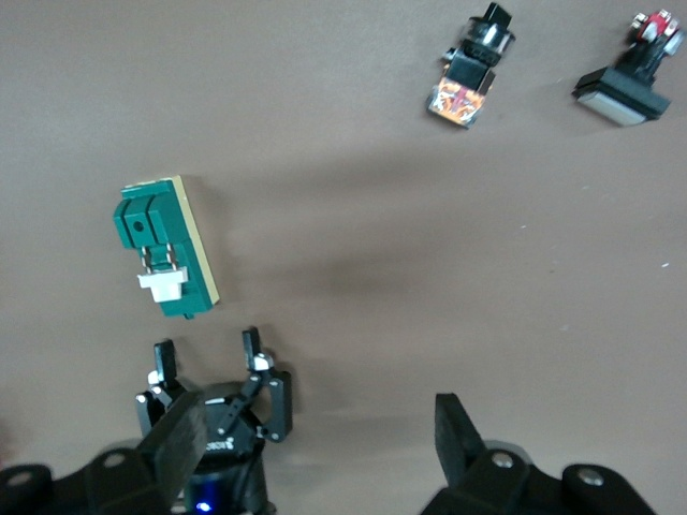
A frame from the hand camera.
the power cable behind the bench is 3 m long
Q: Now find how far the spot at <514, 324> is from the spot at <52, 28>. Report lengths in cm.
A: 46 cm
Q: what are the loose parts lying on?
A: a plain greyish-brown surface
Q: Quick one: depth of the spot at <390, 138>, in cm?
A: 33 cm
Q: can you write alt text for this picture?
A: a black robot gripper and a few small electrical-looking parts on a greyish-brown surface, seen from above.
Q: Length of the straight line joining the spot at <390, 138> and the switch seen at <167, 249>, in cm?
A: 20 cm
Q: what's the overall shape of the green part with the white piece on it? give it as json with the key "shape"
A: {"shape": "rectangular"}
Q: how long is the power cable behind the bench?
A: the power cable behind the bench is 3 m long.
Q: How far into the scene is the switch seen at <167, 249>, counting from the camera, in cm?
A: 34 cm
